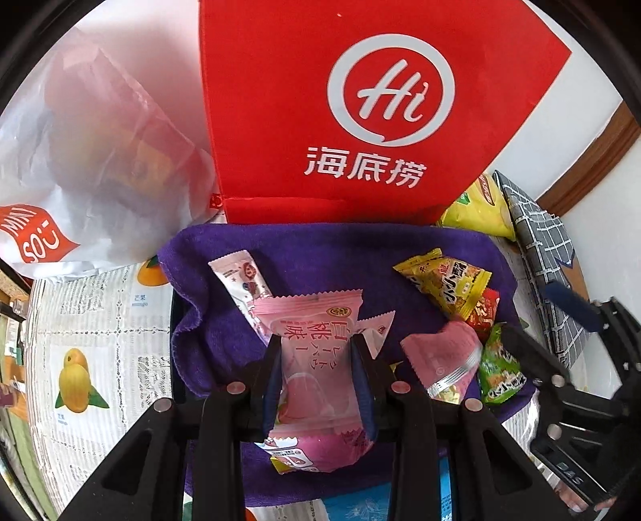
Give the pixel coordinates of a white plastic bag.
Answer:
(80, 168)

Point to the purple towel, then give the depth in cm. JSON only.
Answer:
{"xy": [321, 257], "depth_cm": 22.0}

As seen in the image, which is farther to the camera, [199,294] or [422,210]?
[422,210]

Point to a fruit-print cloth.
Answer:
(80, 361)

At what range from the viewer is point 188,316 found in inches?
5.90

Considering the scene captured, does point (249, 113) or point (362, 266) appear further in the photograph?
point (362, 266)

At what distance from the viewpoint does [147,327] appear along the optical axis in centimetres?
16.7

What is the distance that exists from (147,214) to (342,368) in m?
0.172

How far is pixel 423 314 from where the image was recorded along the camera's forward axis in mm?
218

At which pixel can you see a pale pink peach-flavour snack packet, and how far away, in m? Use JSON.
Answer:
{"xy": [311, 349], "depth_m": 0.102}

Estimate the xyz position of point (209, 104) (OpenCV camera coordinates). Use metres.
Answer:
(-0.063, -0.092, 0.111)

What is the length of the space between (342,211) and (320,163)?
0.190 ft

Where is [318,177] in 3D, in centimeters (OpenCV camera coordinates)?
(-0.1, -6.4, 18.1)

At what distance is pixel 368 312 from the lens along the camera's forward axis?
0.210 meters

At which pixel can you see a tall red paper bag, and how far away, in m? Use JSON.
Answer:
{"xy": [361, 120], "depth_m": 0.139}

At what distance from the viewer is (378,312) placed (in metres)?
0.212

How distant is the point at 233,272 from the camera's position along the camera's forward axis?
167 millimetres

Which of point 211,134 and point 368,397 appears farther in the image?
point 211,134

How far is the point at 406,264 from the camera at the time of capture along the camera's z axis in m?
0.231

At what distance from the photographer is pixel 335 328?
109mm

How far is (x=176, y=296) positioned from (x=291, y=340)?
10.6cm
